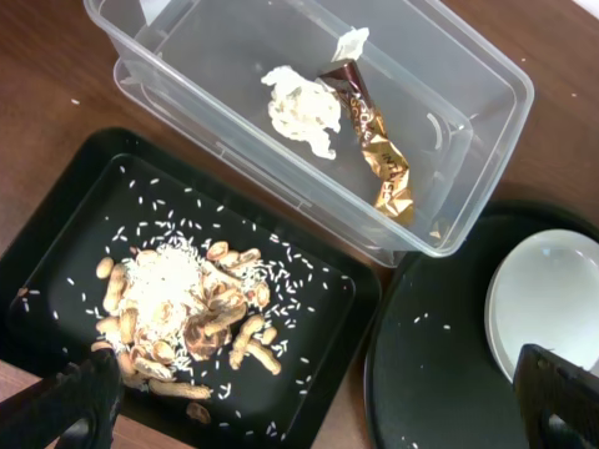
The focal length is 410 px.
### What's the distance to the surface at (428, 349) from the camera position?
392 millimetres

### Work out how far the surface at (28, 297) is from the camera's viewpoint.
327 millimetres

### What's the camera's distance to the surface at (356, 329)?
367 millimetres

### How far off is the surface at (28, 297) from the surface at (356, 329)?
270 millimetres

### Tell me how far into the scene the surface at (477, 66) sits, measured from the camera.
350 millimetres

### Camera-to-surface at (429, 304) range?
398 millimetres

